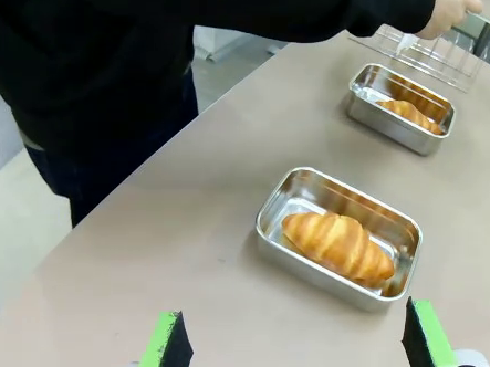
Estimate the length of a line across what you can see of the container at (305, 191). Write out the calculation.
Actual size ≈ 12.7 cm
Edge pixels: (316, 285), (363, 193)
Apparent size = √((363 − 316)² + (285 − 193)²) = 103 px
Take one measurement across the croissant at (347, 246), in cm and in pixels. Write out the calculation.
Actual size ≈ 14.5 cm
Edge pixels: (288, 215), (393, 271)
Apparent size = √((393 − 288)² + (271 − 215)²) = 119 px
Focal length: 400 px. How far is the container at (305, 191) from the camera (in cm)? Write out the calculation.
Distance from the camera = focal length × actual size ÷ apparent size = 400 × 12.7 ÷ 103 = 49.3 cm
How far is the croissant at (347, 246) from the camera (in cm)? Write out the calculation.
Distance from the camera = focal length × actual size ÷ apparent size = 400 × 14.5 ÷ 119 = 48.7 cm
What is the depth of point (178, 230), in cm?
46.9
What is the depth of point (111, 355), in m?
0.361
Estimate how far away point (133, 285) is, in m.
0.414
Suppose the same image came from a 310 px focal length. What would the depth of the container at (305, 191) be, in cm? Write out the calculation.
Distance from the camera = focal length × actual size ÷ apparent size = 310 × 12.7 ÷ 103 = 38.2 cm
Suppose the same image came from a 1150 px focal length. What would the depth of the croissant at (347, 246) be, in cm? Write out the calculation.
Distance from the camera = focal length × actual size ÷ apparent size = 1150 × 14.5 ÷ 119 = 140.1 cm
